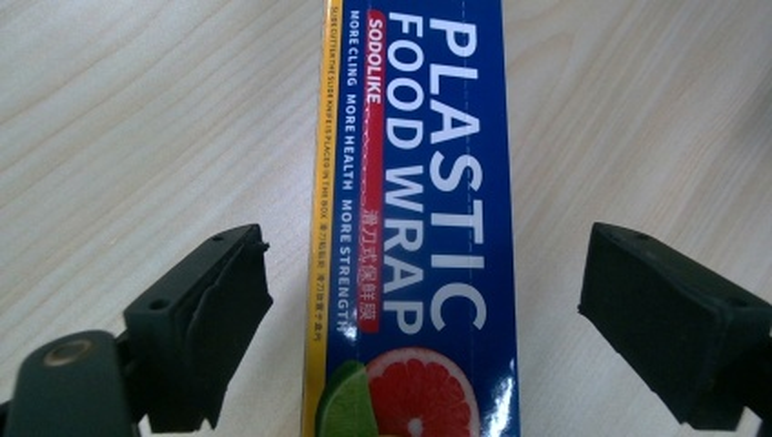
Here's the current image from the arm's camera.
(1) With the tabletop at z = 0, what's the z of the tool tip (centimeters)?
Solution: Roughly 3.8 cm.
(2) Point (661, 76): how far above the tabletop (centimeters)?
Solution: Roughly 0.0 cm.
